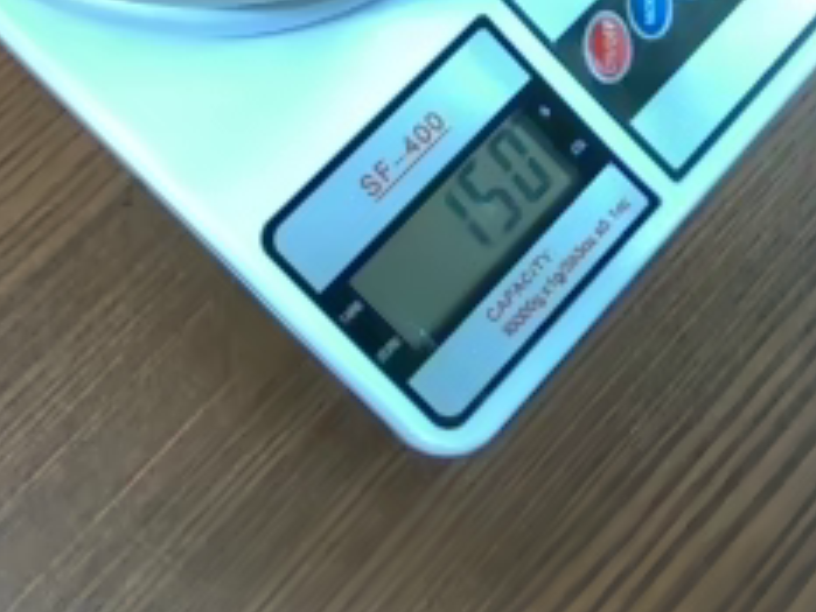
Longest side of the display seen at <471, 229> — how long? 0.050 m
